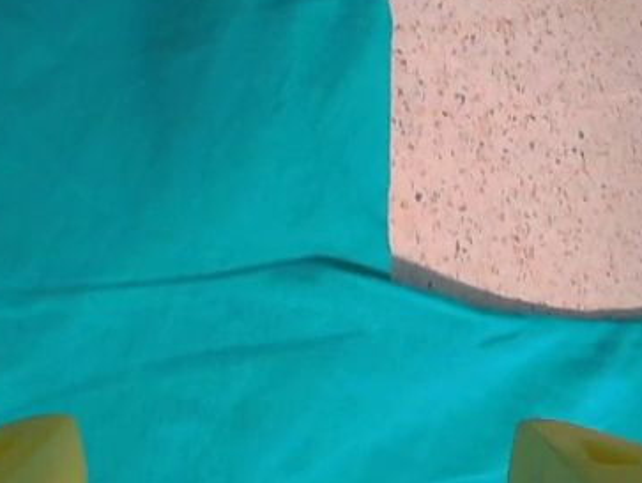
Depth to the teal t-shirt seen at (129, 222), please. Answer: About 6.5 inches
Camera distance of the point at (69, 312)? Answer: About 6.1 inches
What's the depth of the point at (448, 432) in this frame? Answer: About 9.8 inches
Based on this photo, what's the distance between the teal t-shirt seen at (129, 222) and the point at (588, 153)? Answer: About 8.9 inches
